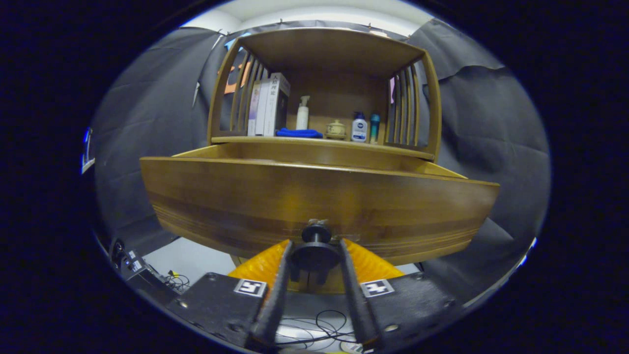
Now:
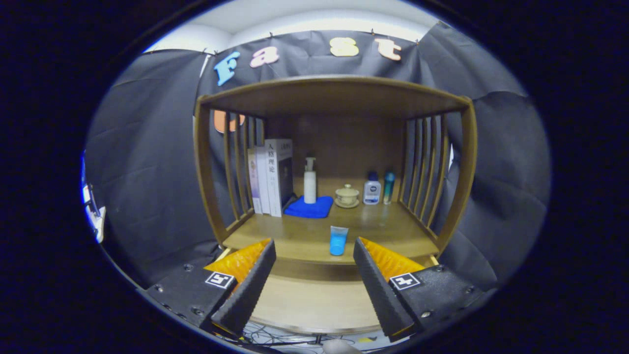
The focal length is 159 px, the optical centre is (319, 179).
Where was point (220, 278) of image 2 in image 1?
on the gripper
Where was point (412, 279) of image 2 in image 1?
on the gripper
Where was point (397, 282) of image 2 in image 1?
on the gripper
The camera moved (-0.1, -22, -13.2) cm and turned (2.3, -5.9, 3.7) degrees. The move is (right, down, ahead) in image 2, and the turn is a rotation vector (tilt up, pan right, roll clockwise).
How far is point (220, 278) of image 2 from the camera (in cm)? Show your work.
Same point in image 1: it moves with the camera, so can't triangulate
Depth ≈ 6.1 cm
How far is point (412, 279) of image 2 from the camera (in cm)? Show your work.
Same point in image 1: it moves with the camera, so can't triangulate
Depth ≈ 6.2 cm
